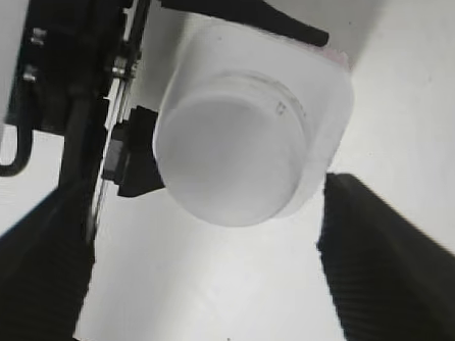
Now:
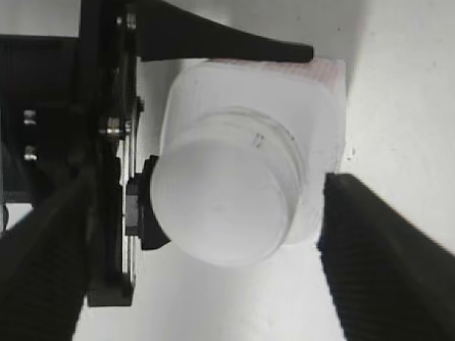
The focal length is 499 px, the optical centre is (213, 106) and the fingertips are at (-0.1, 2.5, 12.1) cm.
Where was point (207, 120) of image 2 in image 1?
[229, 79]
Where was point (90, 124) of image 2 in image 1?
[98, 58]
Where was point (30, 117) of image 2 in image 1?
[38, 36]
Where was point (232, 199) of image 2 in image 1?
[240, 161]
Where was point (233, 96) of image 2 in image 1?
[254, 61]
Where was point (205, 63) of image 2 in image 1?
[228, 23]
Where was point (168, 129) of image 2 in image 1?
[179, 80]
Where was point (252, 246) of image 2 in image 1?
[247, 212]
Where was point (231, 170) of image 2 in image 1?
[251, 132]
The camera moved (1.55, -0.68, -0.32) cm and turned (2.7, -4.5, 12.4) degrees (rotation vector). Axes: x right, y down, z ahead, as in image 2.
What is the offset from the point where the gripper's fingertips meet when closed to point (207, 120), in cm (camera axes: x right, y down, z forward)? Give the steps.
In image 1: (229, 79)
Lens distortion: small
With the camera's turn undone = (229, 79) rotated by (-2.7, 4.5, -12.4) degrees = (264, 95)
Parallax in x = 264 - 207 = 57 px
Pixels from centre = 264 - 213 = 51 px
Depth = (focal length * move right - pixels from centre * move ahead) / parallax = (499 * 1.55 - 51 * (-0.32)) / 57 = (773.45 - (-16.32)) / 57 = 789.77 / 57 = 13.9 cm
Right of the camera = (x - centre x) * depth / focal length = (207 - 213) * 13.9 / 499 = -0.2 cm
Down from the camera = (y - centre y) * depth / focal length = (120 - 106) * 13.9 / 499 = 0.4 cm
Offset = (right, down, depth) - fingertips = (-0.2, 0.4, 13.9) - (-0.1, 2.5, 12.1) = (-0.1, -2.1, 1.8) cm
Between the fingers? no
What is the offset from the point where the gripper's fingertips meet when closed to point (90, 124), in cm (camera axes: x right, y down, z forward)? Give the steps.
In image 1: (98, 58)
Lens distortion: small
With the camera's turn undone = (98, 58) rotated by (-2.7, 4.5, -12.4) degrees = (134, 103)
Parallax in x = 134 - 90 = 44 px
Pixels from centre = 134 - 213 = -79 px
Depth = (focal length * move right - pixels from centre * move ahead) / parallax = (499 * 1.55 - (-79) * (-0.32)) / 44 = (773.45 - 25.28) / 44 = 748.17 / 44 = 17.0 cm
Right of the camera = (x - centre x) * depth / focal length = (90 - 213) * 17.0 / 499 = -4.2 cm
Down from the camera = (y - centre y) * depth / focal length = (124 - 106) * 17.0 / 499 = 0.6 cm
Offset = (right, down, depth) - fingertips = (-4.2, 0.6, 17.0) - (-0.1, 2.5, 12.1) = (-4.1, -1.9, 4.9) cm
Between the fingers? no
